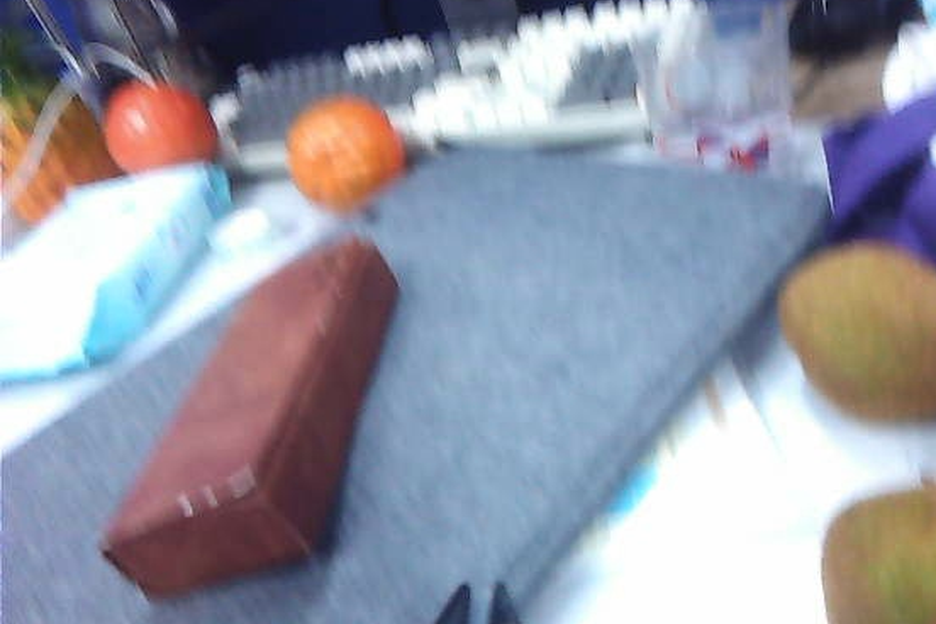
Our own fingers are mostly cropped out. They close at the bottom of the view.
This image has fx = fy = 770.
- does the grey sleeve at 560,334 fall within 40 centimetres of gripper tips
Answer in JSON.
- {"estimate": true}
